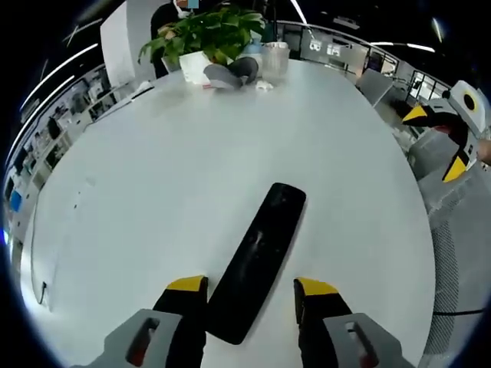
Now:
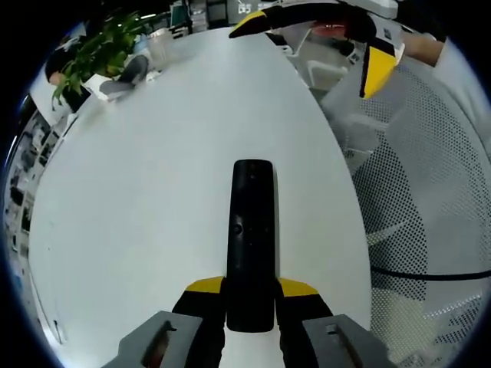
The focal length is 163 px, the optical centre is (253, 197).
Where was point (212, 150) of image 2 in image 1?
[364, 201]
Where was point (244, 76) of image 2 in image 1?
[364, 132]
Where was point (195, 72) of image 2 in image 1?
[316, 105]
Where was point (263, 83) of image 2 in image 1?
[381, 147]
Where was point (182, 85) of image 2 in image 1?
[310, 114]
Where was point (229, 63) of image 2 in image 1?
[344, 110]
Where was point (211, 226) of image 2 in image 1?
[367, 271]
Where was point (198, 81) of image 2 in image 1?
[325, 117]
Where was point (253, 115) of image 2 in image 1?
[384, 179]
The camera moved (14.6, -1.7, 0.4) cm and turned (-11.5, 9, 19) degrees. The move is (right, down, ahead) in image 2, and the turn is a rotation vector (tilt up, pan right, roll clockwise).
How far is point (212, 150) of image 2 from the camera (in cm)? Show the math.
In image 1: (364, 201)
Lens distortion: too large to triangulate
Depth by eye ≈ 17.6 cm
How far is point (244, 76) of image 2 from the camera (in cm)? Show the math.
In image 1: (364, 132)
Lens distortion: too large to triangulate
Depth by eye ≈ 24.9 cm
